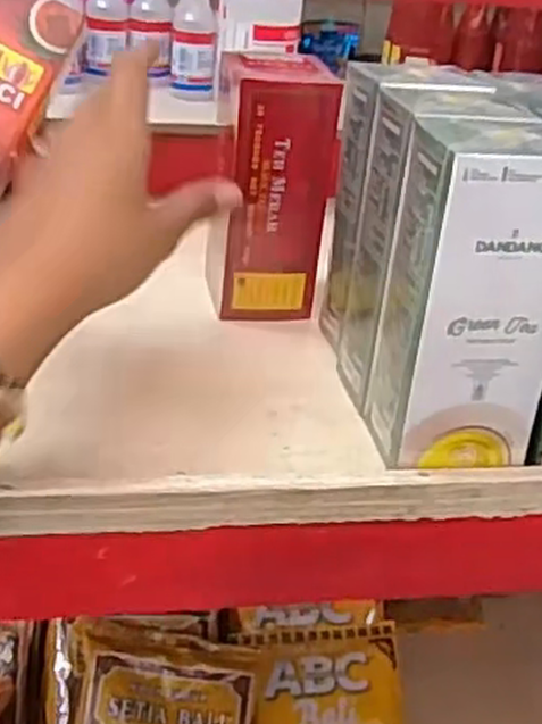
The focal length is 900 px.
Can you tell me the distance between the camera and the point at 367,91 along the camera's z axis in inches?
17.11

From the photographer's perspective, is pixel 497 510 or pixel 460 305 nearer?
pixel 460 305

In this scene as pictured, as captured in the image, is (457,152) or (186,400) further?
(186,400)

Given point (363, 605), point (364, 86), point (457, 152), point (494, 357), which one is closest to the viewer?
point (457, 152)

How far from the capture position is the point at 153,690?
0.66m

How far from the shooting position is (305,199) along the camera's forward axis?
0.49 metres

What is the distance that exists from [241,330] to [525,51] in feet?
2.16

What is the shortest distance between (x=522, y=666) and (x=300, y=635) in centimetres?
24.2

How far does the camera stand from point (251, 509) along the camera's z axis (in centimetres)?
37.4

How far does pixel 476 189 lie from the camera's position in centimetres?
33.4

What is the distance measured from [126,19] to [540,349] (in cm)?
76.0

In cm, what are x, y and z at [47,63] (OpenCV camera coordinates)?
(-15.2, -20.3, 59.9)

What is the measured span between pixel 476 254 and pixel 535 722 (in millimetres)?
573

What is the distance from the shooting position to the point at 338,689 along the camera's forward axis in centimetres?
69.5

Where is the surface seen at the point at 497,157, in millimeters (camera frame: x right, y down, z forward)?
(84, -76, 332)

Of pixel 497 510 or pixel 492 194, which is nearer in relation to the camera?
pixel 492 194

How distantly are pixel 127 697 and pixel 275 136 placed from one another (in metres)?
0.41

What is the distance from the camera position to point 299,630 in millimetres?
720

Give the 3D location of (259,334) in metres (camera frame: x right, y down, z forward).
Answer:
(-0.006, -0.016, 0.509)

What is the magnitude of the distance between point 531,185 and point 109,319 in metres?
0.25

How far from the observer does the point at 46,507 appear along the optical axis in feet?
1.16

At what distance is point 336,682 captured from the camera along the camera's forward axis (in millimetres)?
698

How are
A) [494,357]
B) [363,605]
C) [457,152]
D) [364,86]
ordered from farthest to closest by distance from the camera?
[363,605] → [364,86] → [494,357] → [457,152]
